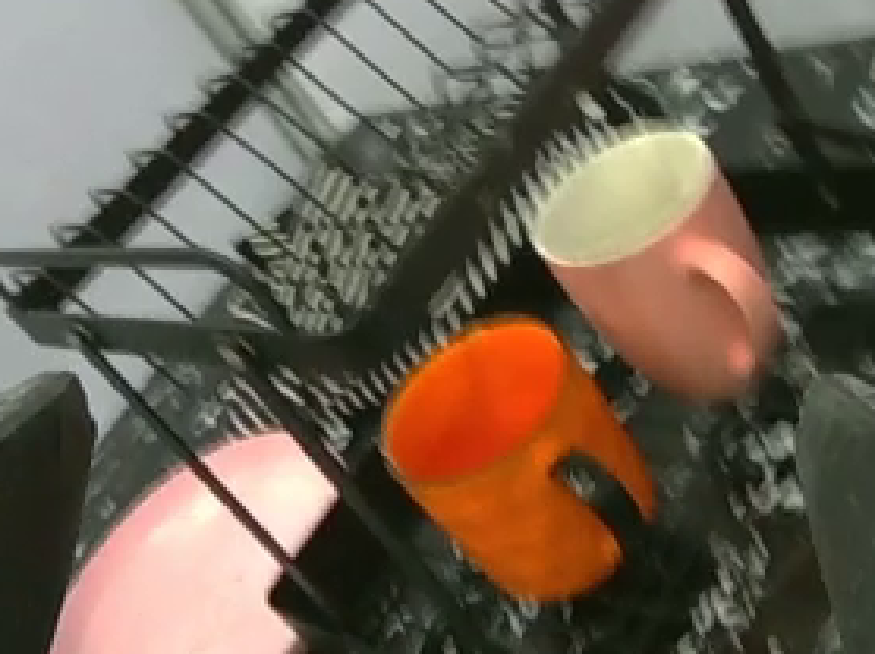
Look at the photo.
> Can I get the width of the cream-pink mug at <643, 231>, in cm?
Measured across, the cream-pink mug at <643, 231> comes to 7.4 centimetres.
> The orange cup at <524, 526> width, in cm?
The orange cup at <524, 526> measures 11.1 centimetres across.
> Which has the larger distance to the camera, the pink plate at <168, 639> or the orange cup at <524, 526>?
Between the orange cup at <524, 526> and the pink plate at <168, 639>, the one that lies farther from the camera is the pink plate.
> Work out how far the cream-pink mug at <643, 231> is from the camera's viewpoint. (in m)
Along the camera's viewing axis, the cream-pink mug at <643, 231> is 0.500 metres out.
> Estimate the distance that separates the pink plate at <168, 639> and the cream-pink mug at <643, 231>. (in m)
From the pink plate at <168, 639> to the cream-pink mug at <643, 231> it is 0.350 metres.
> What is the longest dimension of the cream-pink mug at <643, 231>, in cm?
At its longest, the cream-pink mug at <643, 231> measures roughly 12.1 centimetres.
